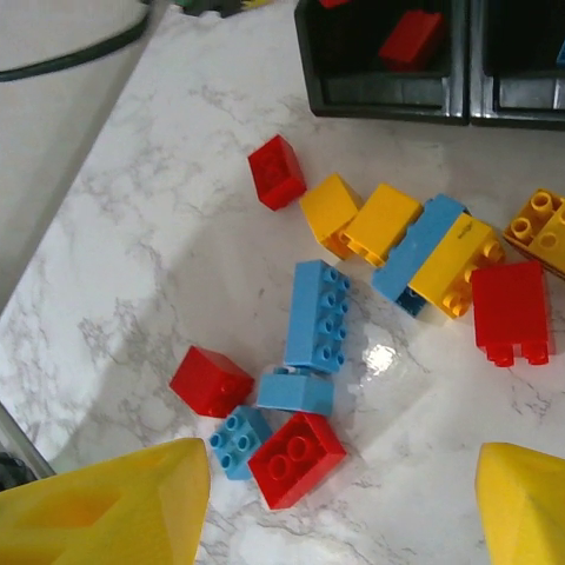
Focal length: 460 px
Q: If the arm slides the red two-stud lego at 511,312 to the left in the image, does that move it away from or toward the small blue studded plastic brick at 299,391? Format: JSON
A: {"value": "toward"}
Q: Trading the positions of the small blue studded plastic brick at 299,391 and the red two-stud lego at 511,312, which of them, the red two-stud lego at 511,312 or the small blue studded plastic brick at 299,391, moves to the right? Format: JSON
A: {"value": "the small blue studded plastic brick"}
